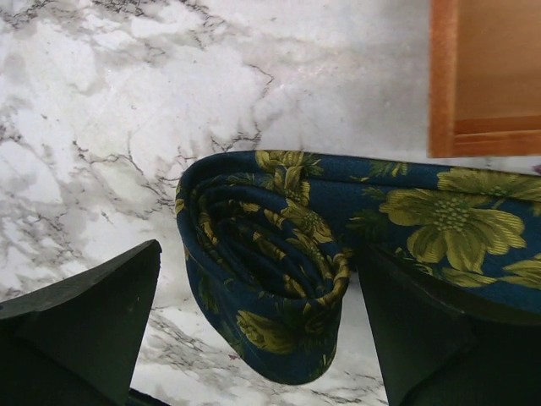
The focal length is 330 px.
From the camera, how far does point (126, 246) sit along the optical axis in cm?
24.1

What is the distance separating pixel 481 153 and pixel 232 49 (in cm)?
12.2

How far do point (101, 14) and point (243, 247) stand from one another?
0.518 ft

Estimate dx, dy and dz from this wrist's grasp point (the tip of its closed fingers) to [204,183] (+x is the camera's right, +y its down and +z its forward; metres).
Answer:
(-0.026, -0.030, 0.009)

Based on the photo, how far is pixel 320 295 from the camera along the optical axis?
13.8cm

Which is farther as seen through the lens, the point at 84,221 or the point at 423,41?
the point at 84,221

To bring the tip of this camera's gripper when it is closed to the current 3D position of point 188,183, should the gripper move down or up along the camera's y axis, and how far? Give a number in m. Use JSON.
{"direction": "up", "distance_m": 0.030}

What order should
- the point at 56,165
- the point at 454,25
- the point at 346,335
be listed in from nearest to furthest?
the point at 454,25
the point at 346,335
the point at 56,165

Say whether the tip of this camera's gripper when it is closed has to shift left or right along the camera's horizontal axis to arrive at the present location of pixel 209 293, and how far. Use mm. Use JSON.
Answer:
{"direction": "left", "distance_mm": 20}

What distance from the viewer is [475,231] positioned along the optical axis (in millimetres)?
126

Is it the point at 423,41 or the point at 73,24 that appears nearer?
the point at 423,41

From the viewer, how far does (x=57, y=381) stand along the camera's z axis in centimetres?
7.9

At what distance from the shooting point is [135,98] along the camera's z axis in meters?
0.196

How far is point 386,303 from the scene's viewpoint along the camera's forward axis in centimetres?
11.2

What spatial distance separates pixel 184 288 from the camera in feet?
0.742

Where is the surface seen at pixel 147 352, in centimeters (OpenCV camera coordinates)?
(-10.3, 11.9, 27.0)

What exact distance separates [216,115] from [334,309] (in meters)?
0.115

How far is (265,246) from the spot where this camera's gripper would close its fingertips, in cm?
0.6

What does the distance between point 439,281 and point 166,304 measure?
0.198 meters

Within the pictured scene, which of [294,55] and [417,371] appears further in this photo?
[294,55]

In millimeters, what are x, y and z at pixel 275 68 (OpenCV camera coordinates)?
(1, -65, 154)

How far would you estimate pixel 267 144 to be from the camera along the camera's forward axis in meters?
0.168

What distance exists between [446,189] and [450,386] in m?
0.080

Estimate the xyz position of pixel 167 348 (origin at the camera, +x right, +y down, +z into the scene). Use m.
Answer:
(-0.082, 0.110, 0.256)

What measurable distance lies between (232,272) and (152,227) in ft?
0.365

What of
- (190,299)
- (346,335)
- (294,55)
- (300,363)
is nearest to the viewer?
(300,363)

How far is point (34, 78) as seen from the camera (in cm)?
22.9
